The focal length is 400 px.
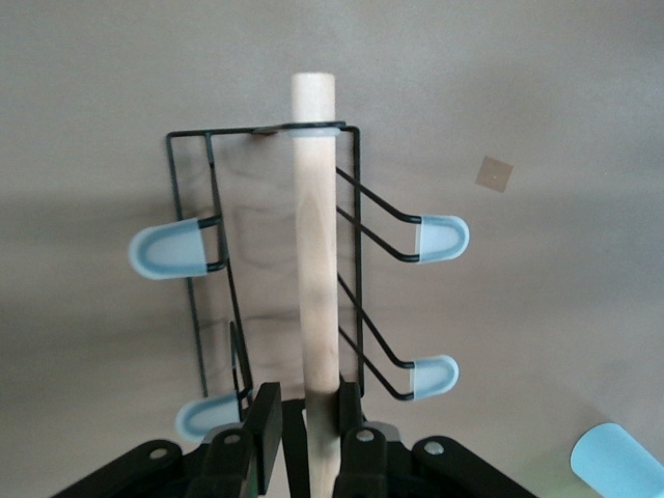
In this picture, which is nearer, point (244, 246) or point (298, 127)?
point (298, 127)

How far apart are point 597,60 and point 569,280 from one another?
0.632ft

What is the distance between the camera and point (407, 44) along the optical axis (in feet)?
0.941

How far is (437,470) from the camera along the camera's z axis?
0.100 m

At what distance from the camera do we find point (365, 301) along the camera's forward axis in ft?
1.102

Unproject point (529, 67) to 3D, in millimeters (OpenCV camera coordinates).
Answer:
(153, -146, 314)

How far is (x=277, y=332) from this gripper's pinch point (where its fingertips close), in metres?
0.163

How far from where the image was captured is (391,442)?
0.122 m

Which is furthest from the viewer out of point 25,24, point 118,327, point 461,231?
point 118,327

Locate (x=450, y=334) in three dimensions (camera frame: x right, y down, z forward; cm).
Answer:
(10.5, 7.4, 36.6)

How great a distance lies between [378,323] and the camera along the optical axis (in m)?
0.344

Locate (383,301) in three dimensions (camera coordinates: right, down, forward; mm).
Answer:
(41, 40, 340)

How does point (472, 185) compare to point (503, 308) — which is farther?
point (503, 308)

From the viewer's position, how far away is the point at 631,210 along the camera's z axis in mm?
377

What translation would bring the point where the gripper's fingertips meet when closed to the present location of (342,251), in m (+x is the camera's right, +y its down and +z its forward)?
(0.016, -0.064, 0.155)

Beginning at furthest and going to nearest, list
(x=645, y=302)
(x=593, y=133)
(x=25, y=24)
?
1. (x=645, y=302)
2. (x=593, y=133)
3. (x=25, y=24)

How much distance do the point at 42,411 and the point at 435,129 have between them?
0.364 meters

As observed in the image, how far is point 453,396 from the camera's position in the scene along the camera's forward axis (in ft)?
1.273

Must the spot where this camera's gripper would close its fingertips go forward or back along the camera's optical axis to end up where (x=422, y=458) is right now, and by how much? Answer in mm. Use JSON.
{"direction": "back", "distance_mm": 59}

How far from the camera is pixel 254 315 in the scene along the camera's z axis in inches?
12.39

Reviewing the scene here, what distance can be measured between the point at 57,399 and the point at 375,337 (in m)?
0.248

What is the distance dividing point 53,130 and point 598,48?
0.407 m

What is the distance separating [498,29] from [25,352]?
0.417 meters

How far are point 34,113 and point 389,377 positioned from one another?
0.327m

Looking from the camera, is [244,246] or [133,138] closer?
[133,138]

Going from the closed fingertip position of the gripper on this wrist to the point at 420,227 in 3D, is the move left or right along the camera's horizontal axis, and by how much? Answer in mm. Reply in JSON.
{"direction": "right", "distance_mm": 45}

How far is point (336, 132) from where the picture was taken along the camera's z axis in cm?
12.6
